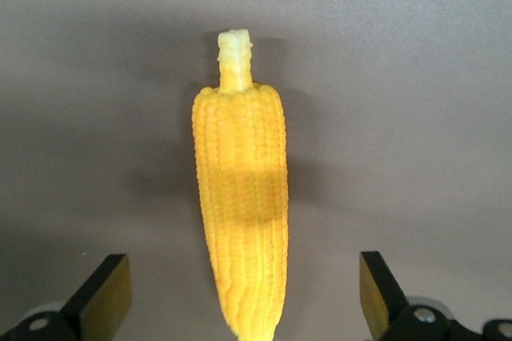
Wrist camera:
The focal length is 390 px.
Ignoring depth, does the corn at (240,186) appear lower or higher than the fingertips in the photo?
higher

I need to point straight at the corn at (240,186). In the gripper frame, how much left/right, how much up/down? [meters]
0.005 m left / 0.020 m up

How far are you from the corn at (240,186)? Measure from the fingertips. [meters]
0.041 m

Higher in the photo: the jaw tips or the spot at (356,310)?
the jaw tips

